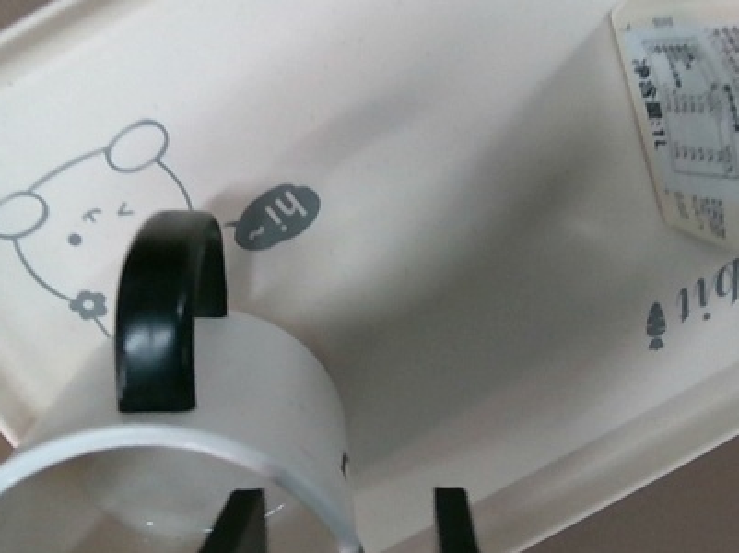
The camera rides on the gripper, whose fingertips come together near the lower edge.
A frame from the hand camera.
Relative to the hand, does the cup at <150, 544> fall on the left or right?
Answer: It's left for the cup at <150, 544>.
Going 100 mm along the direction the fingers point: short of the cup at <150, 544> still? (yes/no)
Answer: No.
